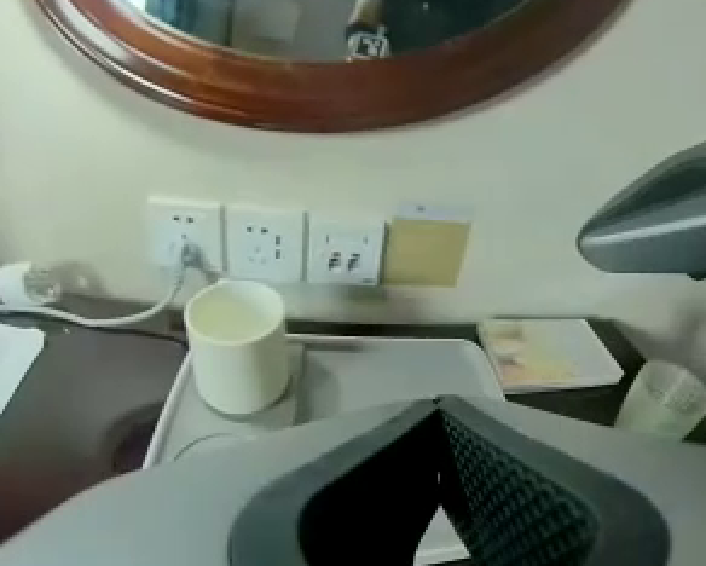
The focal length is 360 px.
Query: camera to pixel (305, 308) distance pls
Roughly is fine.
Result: It's 0.49 meters away.
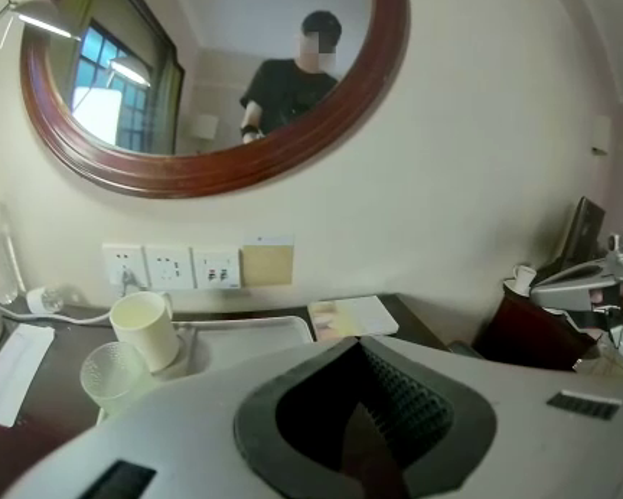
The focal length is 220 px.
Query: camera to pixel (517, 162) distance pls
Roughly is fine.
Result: It's 0.51 meters away.
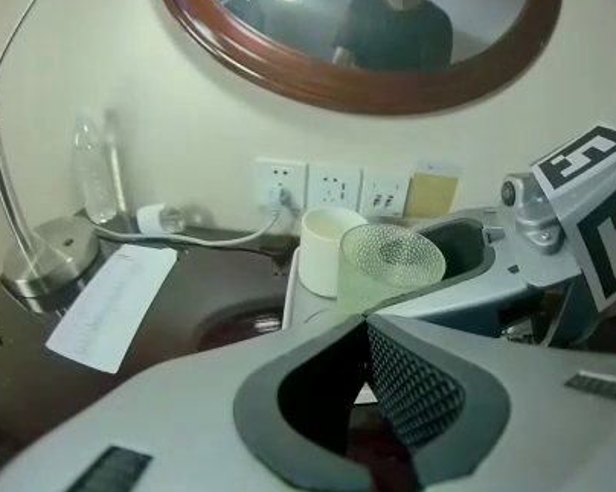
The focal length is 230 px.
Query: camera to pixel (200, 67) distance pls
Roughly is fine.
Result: It's 0.30 meters away.
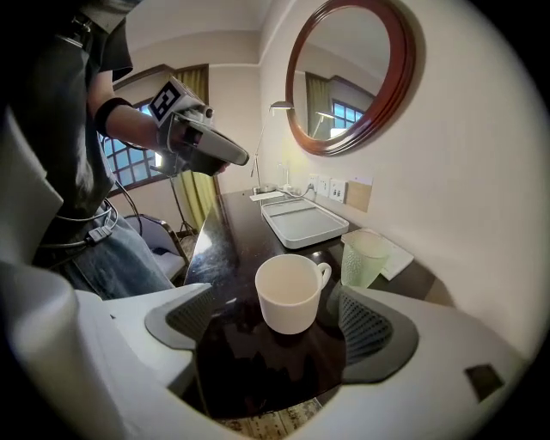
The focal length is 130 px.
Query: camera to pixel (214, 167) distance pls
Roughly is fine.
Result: It's 0.21 meters away.
